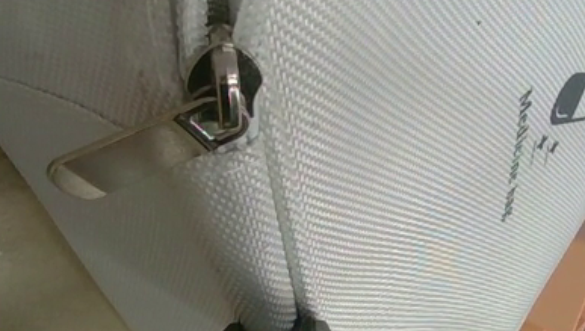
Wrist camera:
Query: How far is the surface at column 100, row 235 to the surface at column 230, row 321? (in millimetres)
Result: Approximately 44 millimetres
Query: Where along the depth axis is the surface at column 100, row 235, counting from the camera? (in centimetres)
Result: Approximately 16.2 centimetres
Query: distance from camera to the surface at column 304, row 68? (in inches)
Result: Approximately 4.6 inches
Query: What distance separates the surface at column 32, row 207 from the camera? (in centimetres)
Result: Approximately 17.7 centimetres
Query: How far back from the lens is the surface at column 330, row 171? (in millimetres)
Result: Approximately 130 millimetres
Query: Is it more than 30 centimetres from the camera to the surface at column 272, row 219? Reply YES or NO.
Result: NO
